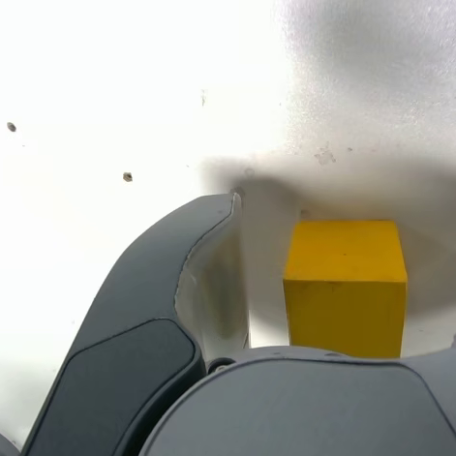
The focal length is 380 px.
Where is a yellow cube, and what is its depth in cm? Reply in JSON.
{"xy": [346, 275], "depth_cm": 12.0}
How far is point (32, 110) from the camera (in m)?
0.163
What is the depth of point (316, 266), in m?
0.126
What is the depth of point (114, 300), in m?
0.083
